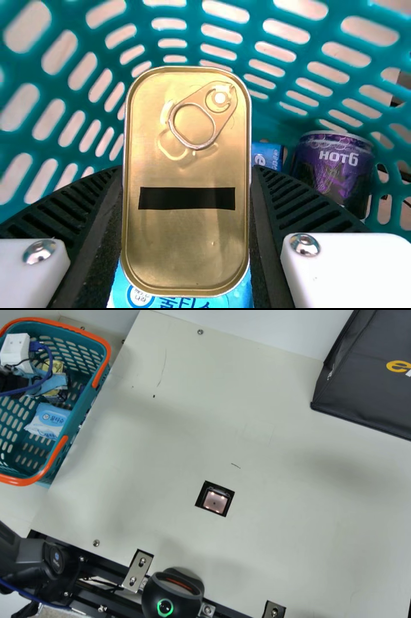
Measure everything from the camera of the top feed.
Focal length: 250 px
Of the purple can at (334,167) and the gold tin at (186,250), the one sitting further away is the purple can.
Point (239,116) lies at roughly 11.8 cm from the camera.
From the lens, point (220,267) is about 11.1 cm away.
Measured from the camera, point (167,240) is 11.2 cm away.
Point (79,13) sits 11.0 cm from the camera.
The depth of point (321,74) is 15.1 cm.
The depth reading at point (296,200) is 9.4 cm.
